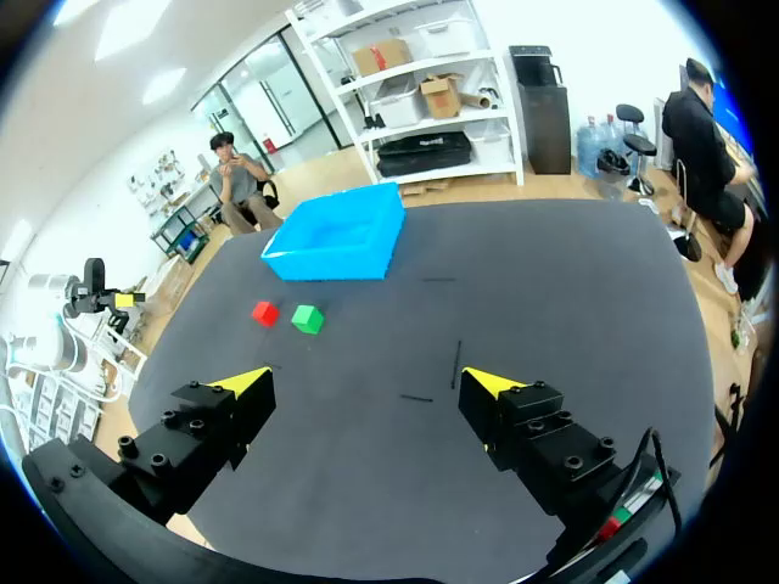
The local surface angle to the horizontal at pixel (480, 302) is 0°.
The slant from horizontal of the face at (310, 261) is 88°.
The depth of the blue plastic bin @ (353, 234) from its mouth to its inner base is 70 millimeters.
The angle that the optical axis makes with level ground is 47°.
